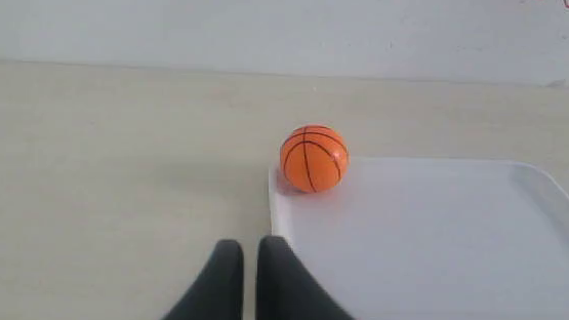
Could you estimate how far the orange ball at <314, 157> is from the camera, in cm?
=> 42.0 cm
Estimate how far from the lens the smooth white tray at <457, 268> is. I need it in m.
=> 0.381 m
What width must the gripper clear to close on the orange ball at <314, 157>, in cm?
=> 6.0 cm
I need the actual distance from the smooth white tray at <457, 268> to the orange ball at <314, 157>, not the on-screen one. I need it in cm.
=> 13.8 cm
